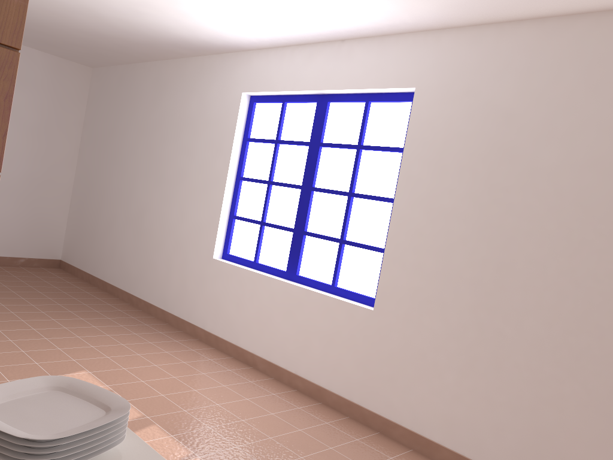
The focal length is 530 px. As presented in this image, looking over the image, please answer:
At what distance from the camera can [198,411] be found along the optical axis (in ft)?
10.1

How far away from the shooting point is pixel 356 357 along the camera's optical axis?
344cm

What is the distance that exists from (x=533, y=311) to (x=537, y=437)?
0.62 meters

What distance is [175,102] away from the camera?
17.0 ft

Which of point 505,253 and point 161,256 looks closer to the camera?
point 505,253

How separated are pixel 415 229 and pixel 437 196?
0.24 m

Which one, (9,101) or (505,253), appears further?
(505,253)

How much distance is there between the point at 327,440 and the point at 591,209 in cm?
186

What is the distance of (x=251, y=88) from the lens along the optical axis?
14.5ft

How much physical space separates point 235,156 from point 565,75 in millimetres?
2670

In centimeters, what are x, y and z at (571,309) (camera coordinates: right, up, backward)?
(130, -39, -260)

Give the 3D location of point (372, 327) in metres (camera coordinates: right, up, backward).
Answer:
(0.42, -0.62, -3.38)

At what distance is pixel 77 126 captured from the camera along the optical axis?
21.3 ft

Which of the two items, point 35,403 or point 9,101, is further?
point 9,101

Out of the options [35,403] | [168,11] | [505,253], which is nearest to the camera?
[35,403]

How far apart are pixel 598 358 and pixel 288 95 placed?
286 centimetres

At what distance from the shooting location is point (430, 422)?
3.05 meters

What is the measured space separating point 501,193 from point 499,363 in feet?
2.99

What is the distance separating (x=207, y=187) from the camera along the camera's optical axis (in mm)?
4705

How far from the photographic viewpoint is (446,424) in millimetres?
2986

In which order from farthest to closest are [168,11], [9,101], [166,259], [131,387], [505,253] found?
[166,259] → [168,11] → [131,387] → [505,253] → [9,101]

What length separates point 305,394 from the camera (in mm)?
3692

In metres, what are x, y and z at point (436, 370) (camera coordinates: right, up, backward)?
(0.75, -0.81, -3.06)
